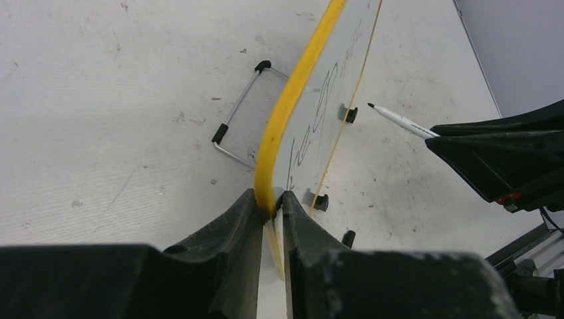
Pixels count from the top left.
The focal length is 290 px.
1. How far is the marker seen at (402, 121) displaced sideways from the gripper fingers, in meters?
right: 0.124 m
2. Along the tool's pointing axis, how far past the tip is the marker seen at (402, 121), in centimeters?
13.0 cm
